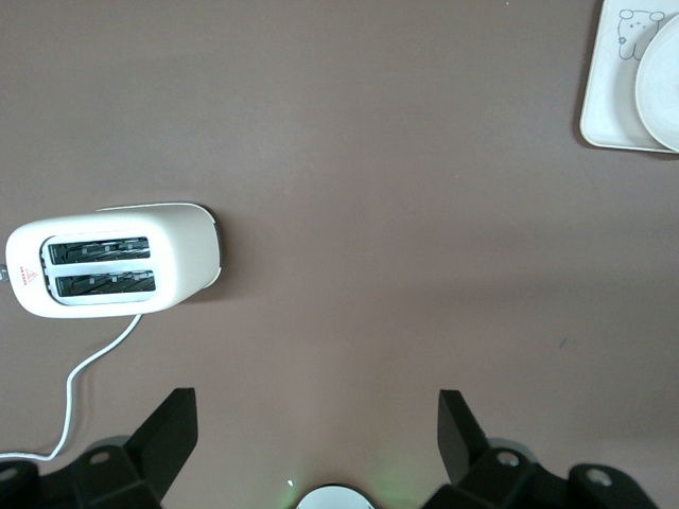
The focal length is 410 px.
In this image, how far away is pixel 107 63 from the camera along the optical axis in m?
0.61

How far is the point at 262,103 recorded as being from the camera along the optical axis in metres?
0.61

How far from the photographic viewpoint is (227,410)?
0.71 metres

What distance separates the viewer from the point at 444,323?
0.66 m

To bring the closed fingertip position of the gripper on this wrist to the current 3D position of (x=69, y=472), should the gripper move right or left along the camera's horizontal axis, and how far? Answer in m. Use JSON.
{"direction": "left", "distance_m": 0.058}

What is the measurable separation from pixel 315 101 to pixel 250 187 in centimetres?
16.1

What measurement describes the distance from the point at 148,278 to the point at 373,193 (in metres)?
0.34

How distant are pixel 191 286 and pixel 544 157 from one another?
1.765ft

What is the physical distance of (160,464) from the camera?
12.4 cm

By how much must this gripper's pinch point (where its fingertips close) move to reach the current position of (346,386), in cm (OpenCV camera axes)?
(1.6, 15.1, 52.2)

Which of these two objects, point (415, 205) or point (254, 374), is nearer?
point (415, 205)

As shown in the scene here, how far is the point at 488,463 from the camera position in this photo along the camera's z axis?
104 millimetres

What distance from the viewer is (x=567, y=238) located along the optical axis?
0.62m

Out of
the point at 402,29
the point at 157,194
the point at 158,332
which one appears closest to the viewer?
the point at 402,29

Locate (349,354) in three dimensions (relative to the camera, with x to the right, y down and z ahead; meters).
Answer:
(0.011, 0.157, 0.676)

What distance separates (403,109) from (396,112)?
0.01 meters

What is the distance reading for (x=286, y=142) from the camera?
0.62 metres

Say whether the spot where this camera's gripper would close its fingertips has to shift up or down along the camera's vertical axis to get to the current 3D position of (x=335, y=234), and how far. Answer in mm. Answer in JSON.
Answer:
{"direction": "up", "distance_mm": 100}

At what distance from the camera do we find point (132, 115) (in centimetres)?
62.2

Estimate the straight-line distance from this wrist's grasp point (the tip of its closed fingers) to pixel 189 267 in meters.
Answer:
0.42

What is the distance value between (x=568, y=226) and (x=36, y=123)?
0.83 m

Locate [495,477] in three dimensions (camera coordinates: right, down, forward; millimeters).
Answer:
(37, 52, 98)

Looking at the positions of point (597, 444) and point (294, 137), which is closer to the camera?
point (294, 137)

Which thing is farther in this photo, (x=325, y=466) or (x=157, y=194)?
(x=325, y=466)

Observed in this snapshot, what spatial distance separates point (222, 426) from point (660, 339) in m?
0.73

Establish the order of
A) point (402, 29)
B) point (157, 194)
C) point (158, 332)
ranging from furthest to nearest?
point (158, 332) > point (157, 194) > point (402, 29)

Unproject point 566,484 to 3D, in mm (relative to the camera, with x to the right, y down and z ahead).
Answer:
(56, 56, 102)
